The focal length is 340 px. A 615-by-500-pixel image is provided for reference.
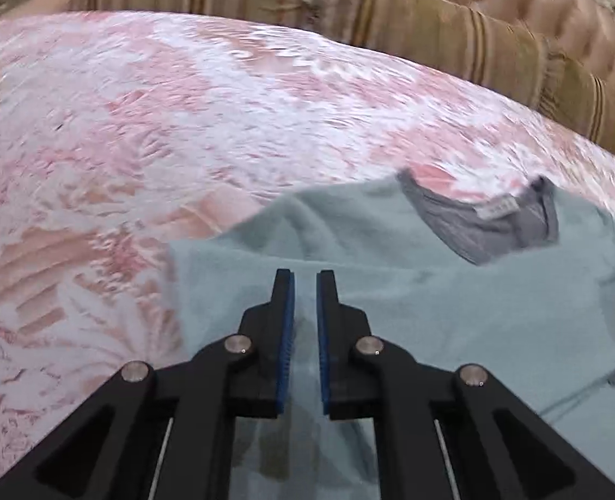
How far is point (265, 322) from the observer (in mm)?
95

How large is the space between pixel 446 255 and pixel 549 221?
12.6 cm

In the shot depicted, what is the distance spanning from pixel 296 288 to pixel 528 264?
14.7cm

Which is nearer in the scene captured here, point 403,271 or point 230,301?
point 230,301

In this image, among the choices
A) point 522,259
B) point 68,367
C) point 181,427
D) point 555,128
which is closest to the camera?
point 181,427

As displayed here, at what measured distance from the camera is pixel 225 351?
3.09 inches

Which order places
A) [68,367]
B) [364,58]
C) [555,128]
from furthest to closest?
1. [555,128]
2. [364,58]
3. [68,367]

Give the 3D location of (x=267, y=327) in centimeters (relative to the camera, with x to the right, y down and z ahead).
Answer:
(-1.1, 2.2, 9.3)

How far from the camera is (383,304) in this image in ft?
0.49

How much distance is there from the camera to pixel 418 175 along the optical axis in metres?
0.22

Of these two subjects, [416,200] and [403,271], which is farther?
[416,200]

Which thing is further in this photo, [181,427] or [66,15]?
[66,15]

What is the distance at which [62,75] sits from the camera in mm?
207

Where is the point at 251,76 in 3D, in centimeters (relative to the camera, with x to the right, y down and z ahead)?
(-4.7, -14.2, 24.8)

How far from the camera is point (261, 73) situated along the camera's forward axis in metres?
0.25

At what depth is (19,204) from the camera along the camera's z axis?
0.14 meters

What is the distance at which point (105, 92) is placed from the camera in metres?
0.20

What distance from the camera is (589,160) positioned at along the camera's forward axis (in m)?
0.33

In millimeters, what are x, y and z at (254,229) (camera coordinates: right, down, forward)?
(-25, -9, 154)

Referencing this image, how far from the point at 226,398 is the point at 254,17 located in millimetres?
604

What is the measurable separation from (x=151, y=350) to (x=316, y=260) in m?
0.09

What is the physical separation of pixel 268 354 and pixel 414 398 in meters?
0.04

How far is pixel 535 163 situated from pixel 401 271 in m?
0.23
